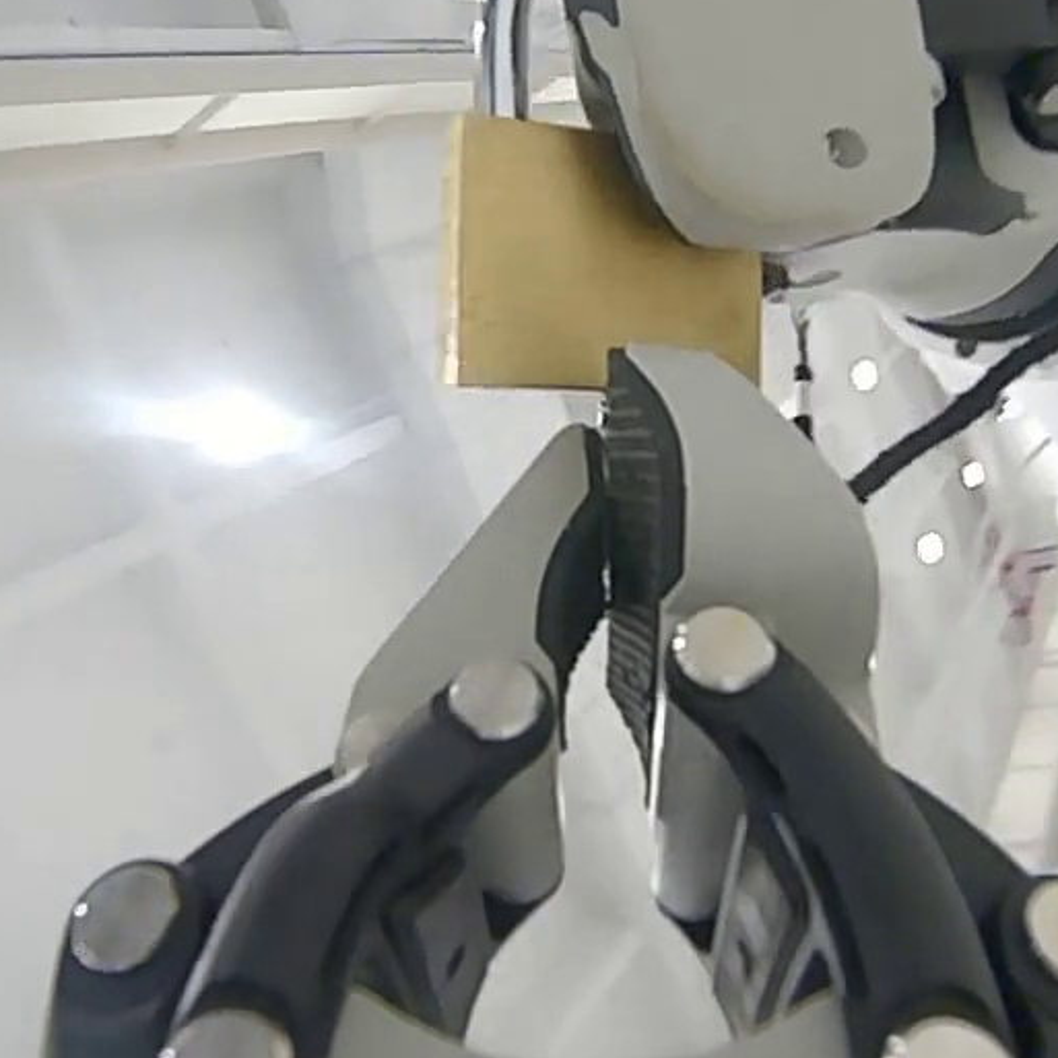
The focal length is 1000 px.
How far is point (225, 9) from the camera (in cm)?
361.5
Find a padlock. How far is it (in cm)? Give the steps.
Location: (549, 265)
Opposite edges: (445, 251), (756, 257)
Size in pixels = √((756 - 445)² + (257 - 251)²) = 311 px
Actual size ≈ 4.0 cm
Depth = focal length × actual size / size in pixels = 1000 × 4.0 / 311 = 12.9 cm
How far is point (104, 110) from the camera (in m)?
3.004
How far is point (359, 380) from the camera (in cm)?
371.5
